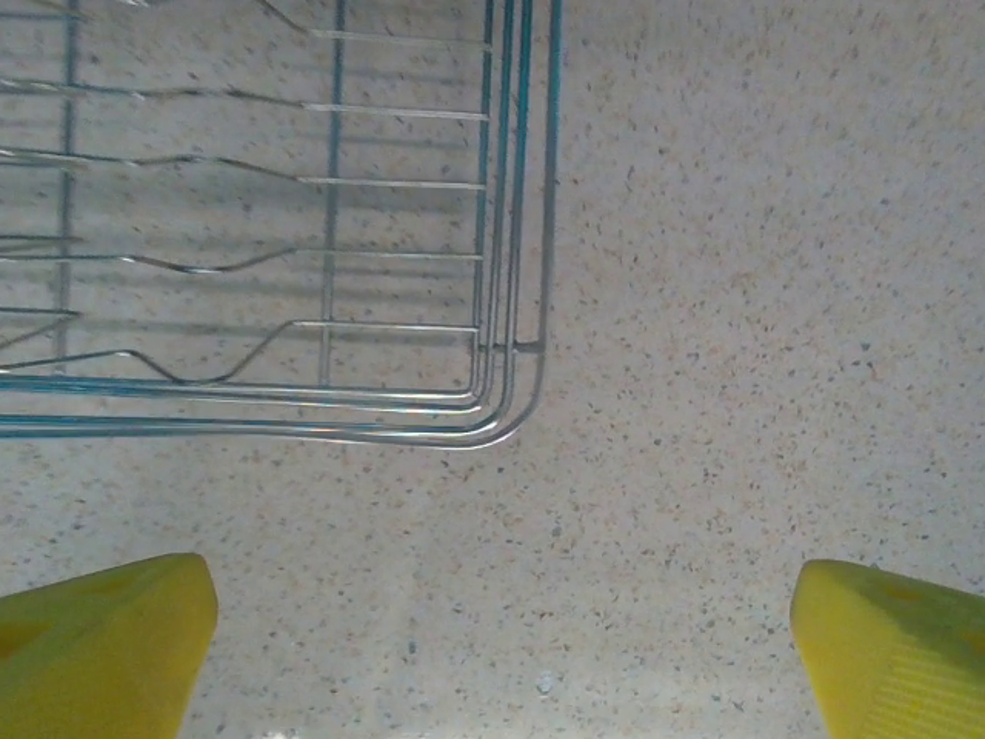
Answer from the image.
<question>how far is the dish rack located at <279, 211> off the gripper centerline, left or right?</question>
<answer>10.3 cm left</answer>
<question>on the wrist cam picture how far up or down is the dish rack located at <279, 211> from where the fingers aim</question>
<answer>1.3 cm up</answer>
<question>The dish rack located at <279, 211> — how far ahead of the fingertips along the approach axis?</question>
<answer>around 20.7 cm</answer>
